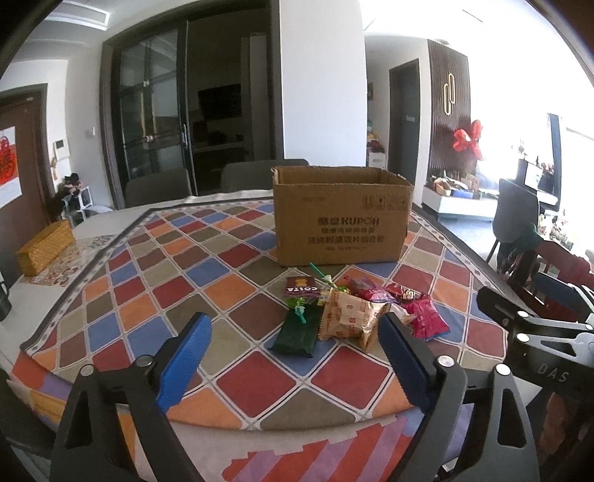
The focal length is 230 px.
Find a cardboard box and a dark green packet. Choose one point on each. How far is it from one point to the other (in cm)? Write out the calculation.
Cardboard box: at (333, 215), depth ≈ 34.6 cm
Dark green packet: at (296, 339), depth ≈ 25.4 cm
Offset in the image plane ≈ 16.9 cm
Depth offset = 34.6 - 25.4 = 9.2 cm
Straight-line distance = √(offset in the image plane² + depth offset²) = √(16.9² + 9.2²) = 19.2 cm
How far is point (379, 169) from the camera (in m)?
0.443
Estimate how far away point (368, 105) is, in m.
3.518
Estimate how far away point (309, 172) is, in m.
0.446
